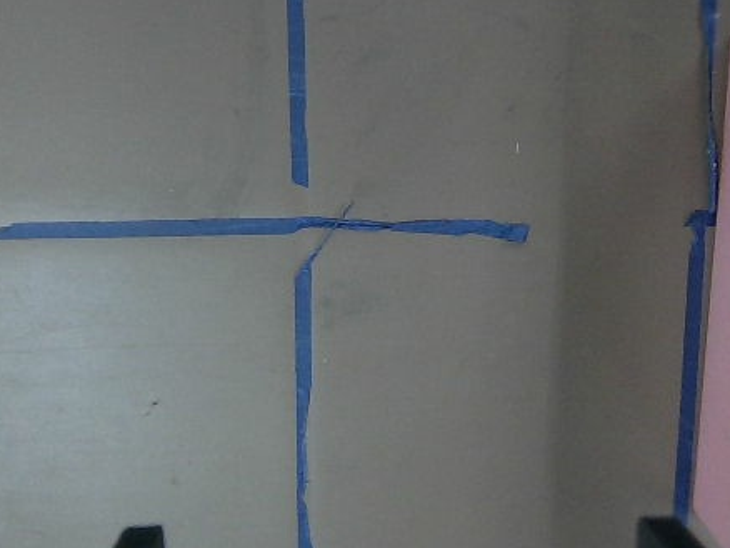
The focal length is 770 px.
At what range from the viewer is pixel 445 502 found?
0.492 m

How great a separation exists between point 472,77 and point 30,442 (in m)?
0.349

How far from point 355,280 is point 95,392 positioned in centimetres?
17.5

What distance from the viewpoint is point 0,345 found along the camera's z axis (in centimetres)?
46.6

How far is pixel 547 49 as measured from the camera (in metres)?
0.449

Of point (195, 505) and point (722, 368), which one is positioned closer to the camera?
point (722, 368)

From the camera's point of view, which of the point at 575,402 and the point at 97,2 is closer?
the point at 97,2

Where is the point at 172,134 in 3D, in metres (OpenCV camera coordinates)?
(-0.113, -0.082, 0.449)

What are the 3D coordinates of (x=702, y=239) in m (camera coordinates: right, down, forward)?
(0.202, -0.021, 0.471)

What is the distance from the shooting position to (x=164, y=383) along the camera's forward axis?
0.473 metres

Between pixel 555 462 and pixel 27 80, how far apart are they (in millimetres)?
393

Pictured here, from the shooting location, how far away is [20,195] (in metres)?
0.452

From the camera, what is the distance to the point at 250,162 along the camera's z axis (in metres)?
0.453

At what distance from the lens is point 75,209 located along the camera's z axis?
0.454 meters

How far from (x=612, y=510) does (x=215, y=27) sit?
383 mm

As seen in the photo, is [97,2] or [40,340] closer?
[97,2]

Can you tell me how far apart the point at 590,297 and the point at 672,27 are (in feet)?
0.536

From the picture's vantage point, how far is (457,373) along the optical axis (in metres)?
0.479

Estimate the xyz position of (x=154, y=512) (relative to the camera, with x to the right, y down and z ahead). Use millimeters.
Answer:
(-133, 151, 486)

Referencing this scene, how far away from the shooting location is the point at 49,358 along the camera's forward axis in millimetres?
468

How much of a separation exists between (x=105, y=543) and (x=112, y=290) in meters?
0.164
